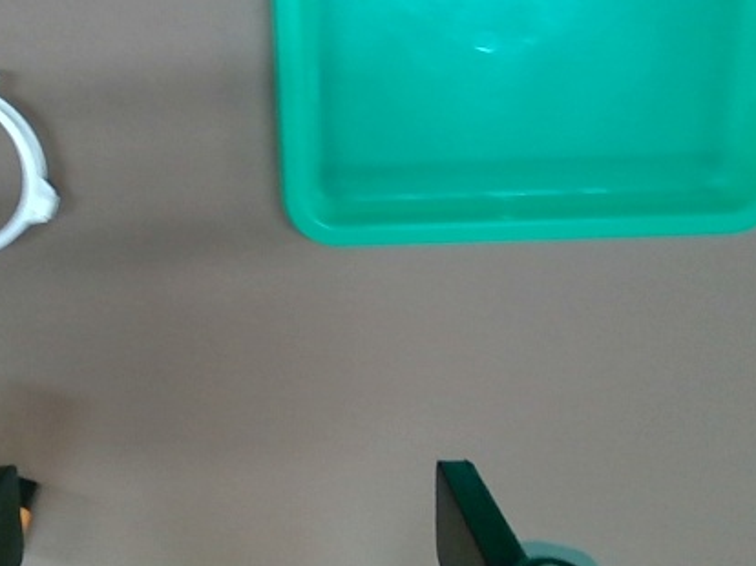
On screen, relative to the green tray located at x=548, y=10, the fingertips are lower.
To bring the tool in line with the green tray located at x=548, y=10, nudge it right.
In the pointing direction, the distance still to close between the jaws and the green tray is 31 cm.
